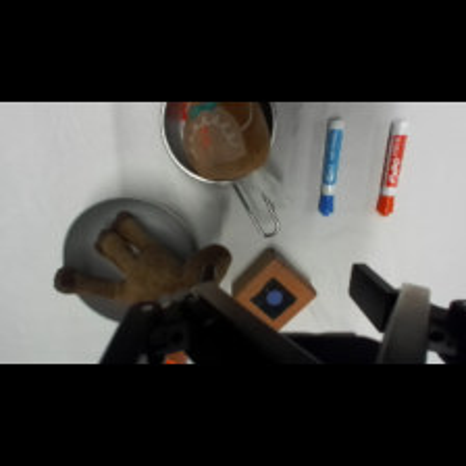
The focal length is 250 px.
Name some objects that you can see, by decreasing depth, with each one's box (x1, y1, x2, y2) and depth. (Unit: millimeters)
1. gray plate: [64, 200, 198, 322]; 366 mm
2. orange wooden block: [233, 250, 316, 331]; 359 mm
3. red marker: [377, 121, 410, 216]; 328 mm
4. metal pot: [160, 102, 281, 237]; 326 mm
5. blue marker: [318, 119, 343, 216]; 323 mm
6. brown stuffed animal: [54, 212, 231, 304]; 290 mm

